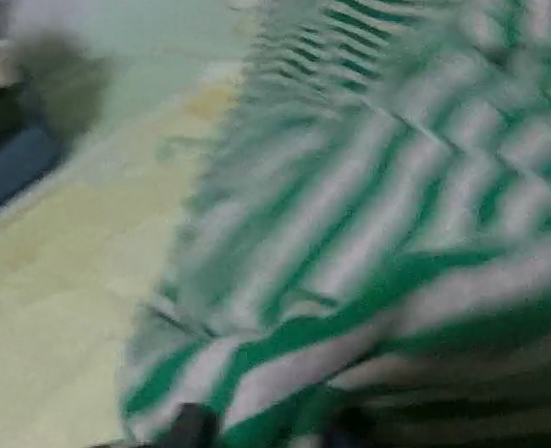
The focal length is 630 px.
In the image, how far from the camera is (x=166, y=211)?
0.353m

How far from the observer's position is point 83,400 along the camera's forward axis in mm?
262

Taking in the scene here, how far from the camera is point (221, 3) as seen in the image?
58.7cm

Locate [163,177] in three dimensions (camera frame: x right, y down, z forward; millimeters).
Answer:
(-68, -29, 383)

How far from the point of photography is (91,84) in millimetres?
552

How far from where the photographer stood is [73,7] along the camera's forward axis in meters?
0.605

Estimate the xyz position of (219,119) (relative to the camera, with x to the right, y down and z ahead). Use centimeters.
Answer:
(-3.6, -6.8, 41.3)

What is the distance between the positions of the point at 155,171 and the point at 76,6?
12.43 inches

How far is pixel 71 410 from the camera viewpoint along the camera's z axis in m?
0.260

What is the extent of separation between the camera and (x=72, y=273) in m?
0.340

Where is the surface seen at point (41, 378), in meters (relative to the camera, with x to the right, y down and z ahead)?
(-0.111, 0.073, 0.283)

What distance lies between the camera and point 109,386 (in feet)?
0.865

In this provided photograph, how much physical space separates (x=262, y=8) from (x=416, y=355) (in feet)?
1.558

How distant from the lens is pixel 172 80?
49.0 cm
